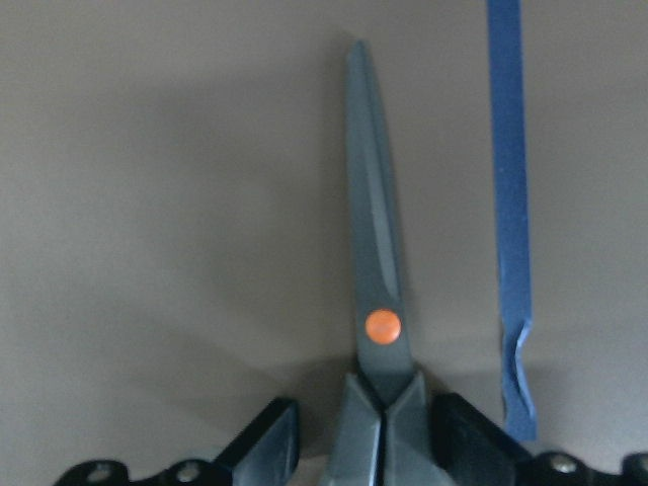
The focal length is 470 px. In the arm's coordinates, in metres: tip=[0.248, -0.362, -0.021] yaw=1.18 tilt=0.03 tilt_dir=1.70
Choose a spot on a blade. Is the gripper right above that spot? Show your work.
Blade: pixel (386, 363)
Where the gripper would land: (362, 412)
Offset right in the image ≈ 0.004 m
Offset up in the image ≈ 0.024 m
Image right, in the arm's axes = (cos(yaw), sin(yaw)) = (cos(1.18), sin(1.18)) = (0.381, 0.925)
Image up, in the arm's axes = (-sin(yaw), cos(yaw)) = (-0.925, 0.381)
Move = offset right · image right + offset up · image up = 0.004 · (0.381, 0.925) + 0.024 · (-0.925, 0.381) = (-0.021, 0.013) m
Goal = tip + move = (0.248, -0.362) + (-0.021, 0.013) = (0.227, -0.349) m
Length of the move = √((-0.021)² + 0.013²) = 0.025 m
Lined up (within 0.02 m)? 0.025 ≥ 0.02, so no
